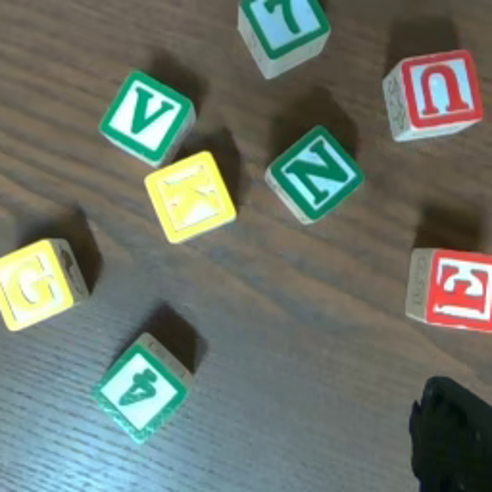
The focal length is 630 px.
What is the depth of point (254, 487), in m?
0.275
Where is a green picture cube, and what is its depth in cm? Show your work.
Pixel: (148, 118)
Edges: (128, 153), (168, 87)
Apparent span = sqrt((168 - 128)**2 + (153 - 87)**2) = 77 px
Physical span ~ 3.2 cm
Depth = focal length * physical span / apparent span = 630 * 3.2 / 77 = 26.2 cm
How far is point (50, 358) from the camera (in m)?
0.285
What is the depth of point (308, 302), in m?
0.281
